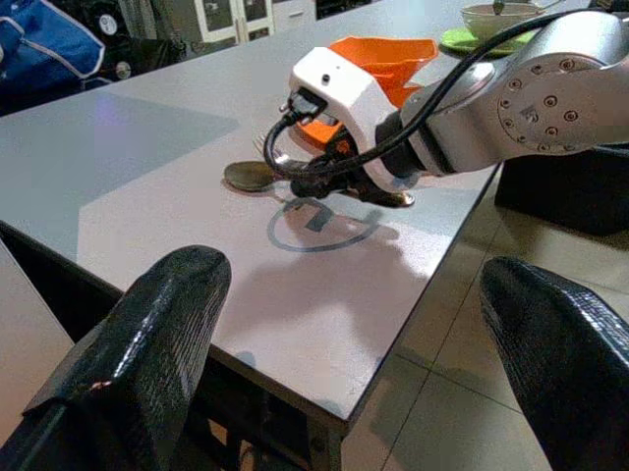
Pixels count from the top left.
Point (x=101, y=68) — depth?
I'd say 93.8cm.
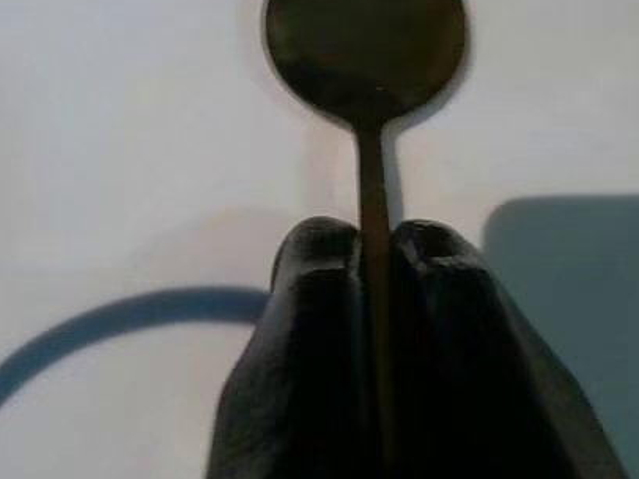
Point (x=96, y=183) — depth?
I'd say 11.0cm.
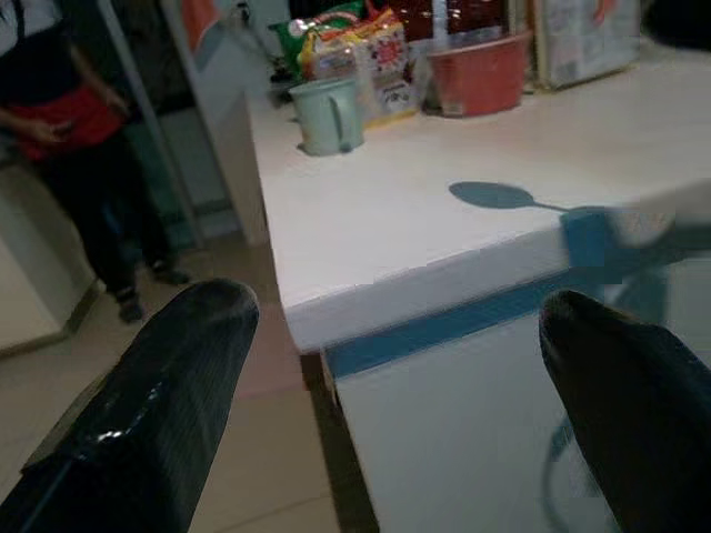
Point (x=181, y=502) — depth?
I'd say 6.8cm.
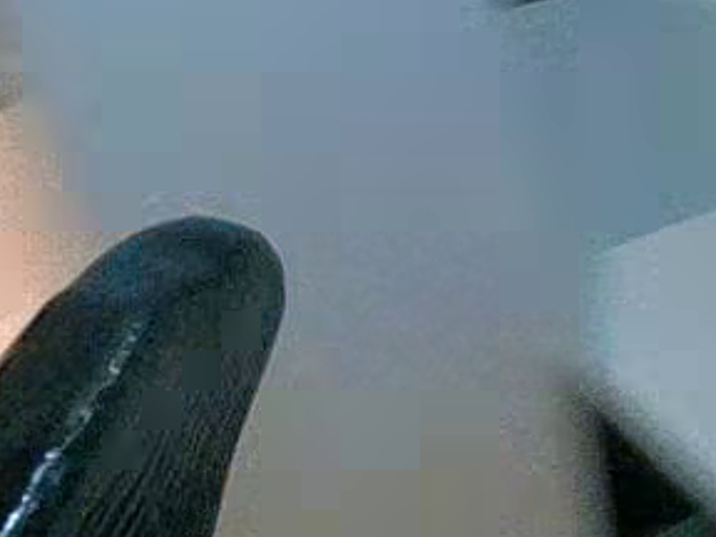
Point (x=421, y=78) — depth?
I'd say 19.6cm.
